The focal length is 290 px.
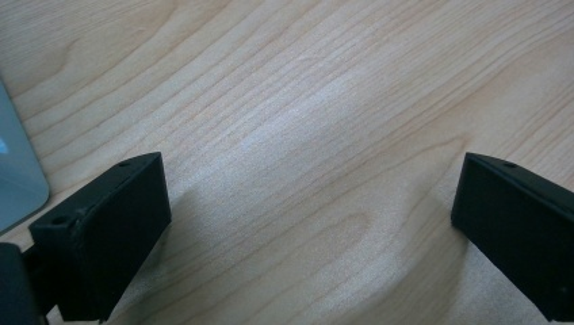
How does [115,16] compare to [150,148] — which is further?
[115,16]

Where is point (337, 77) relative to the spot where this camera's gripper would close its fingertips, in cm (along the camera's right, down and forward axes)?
(1.0, -4.0, 0.4)

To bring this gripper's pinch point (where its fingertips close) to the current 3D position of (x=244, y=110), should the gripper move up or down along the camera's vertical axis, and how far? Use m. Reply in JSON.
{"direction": "up", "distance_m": 0.026}

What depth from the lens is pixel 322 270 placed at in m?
0.088

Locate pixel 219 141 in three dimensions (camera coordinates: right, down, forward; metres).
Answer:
(-0.024, -0.007, 0.106)

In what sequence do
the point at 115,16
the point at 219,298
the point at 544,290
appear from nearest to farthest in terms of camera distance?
the point at 544,290 < the point at 219,298 < the point at 115,16

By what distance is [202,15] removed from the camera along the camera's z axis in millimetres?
131

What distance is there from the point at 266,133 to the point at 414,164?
0.054 metres

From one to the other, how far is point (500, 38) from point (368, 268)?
115 mm

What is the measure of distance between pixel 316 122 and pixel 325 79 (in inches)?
0.81

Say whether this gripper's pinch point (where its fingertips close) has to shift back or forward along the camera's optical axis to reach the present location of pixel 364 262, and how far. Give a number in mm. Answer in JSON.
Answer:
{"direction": "back", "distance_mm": 23}

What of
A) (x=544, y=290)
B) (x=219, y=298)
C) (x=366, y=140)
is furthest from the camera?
(x=366, y=140)

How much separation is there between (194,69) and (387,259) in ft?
0.329

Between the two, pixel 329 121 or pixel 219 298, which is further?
pixel 329 121

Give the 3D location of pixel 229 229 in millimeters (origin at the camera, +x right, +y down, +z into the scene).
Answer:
(-18, 21, 93)

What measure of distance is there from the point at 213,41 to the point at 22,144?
0.257ft

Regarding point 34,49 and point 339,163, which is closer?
point 339,163

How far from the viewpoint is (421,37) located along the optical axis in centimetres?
12.6

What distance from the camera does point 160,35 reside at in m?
0.126

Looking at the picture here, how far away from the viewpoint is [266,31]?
5.00 inches

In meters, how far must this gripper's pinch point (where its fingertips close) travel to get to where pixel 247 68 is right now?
0.052

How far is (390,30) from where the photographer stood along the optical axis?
0.127 m

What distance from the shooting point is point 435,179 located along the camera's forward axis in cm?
10.0

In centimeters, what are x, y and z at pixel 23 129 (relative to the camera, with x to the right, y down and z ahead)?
(-9.5, -1.2, 10.6)

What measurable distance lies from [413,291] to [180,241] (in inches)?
2.83

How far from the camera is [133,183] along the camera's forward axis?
2.77 inches

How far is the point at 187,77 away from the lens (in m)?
0.117
